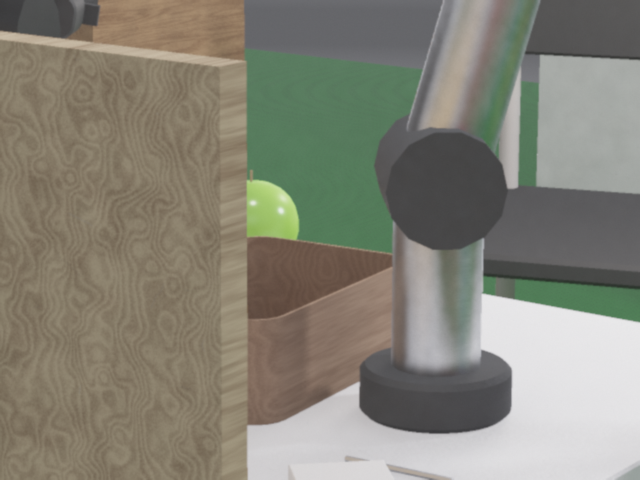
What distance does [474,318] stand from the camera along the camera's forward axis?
1509 millimetres

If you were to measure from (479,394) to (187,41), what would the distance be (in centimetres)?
189.0

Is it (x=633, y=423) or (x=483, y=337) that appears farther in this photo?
(x=483, y=337)

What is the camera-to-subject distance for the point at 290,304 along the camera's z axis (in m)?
1.731

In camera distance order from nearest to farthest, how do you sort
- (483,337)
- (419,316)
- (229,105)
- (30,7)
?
(229,105) → (419,316) → (30,7) → (483,337)

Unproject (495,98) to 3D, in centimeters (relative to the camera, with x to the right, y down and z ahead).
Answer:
(11.7, -9.4, 146.8)

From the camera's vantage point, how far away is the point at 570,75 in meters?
4.764

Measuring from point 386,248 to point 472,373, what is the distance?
10.417 ft

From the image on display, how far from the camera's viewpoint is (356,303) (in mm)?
1592

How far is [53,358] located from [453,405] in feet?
1.473

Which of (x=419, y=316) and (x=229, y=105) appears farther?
(x=419, y=316)

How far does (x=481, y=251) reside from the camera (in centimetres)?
150.5

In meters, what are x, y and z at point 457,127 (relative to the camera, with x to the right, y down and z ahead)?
(0.092, -0.075, 1.465)

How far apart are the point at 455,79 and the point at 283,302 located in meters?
0.337

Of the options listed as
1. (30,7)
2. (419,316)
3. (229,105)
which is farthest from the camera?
(30,7)

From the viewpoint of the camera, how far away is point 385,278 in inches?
64.02

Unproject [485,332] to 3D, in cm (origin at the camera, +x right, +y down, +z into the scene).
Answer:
(13.1, 7.3, 173.9)

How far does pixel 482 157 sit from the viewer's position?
4.782ft

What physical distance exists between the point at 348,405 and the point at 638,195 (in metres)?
1.592

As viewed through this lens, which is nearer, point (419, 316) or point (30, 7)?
point (419, 316)

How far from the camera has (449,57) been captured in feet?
4.796

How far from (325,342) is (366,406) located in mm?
64

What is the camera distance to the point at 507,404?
152.0cm
